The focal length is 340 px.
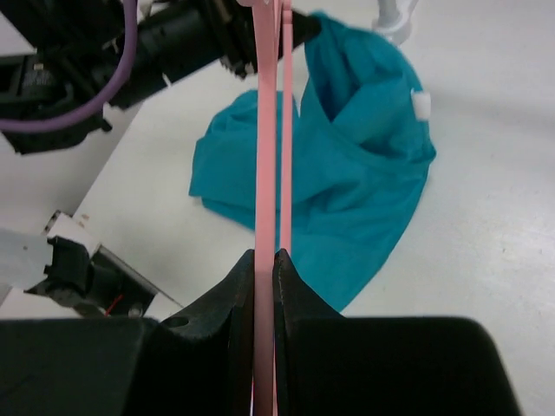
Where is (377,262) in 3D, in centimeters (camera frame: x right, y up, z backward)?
(11.5, -6.0, -39.9)

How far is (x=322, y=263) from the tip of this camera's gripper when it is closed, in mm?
290

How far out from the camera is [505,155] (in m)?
0.388

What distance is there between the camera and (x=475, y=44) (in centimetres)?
45.5

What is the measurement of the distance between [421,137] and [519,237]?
0.481 ft

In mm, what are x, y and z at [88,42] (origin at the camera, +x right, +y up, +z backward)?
(-140, 124, -248)

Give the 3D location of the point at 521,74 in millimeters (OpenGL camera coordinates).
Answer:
(295, 165, -413)

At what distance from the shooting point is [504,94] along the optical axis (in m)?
0.413

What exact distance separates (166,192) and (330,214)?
33.5cm

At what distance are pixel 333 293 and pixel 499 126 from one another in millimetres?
279

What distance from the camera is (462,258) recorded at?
36.9 centimetres

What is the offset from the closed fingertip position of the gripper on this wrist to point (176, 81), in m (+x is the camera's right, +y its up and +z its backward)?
(-0.085, 0.132, -0.151)

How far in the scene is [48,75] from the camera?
26.4 centimetres

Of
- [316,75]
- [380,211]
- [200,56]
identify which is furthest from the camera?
[380,211]

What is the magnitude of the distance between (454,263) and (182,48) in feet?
1.126

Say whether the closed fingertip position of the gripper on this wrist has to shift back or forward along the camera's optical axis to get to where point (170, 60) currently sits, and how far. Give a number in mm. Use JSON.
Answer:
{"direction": "forward", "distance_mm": 133}

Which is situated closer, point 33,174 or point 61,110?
point 61,110

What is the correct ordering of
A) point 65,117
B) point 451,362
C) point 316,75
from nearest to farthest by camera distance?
point 451,362, point 65,117, point 316,75

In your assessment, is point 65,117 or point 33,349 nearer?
point 33,349

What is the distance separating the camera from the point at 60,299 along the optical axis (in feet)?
1.653

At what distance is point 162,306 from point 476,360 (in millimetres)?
555

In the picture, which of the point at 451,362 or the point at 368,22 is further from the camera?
the point at 368,22

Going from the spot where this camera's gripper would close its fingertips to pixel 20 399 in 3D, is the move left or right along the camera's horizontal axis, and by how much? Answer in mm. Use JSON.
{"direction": "left", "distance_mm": 17}

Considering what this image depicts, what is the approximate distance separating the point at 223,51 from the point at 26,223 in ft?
2.394

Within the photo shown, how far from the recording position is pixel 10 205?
2.392ft

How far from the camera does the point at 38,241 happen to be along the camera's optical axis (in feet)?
1.541

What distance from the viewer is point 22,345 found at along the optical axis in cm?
3.2
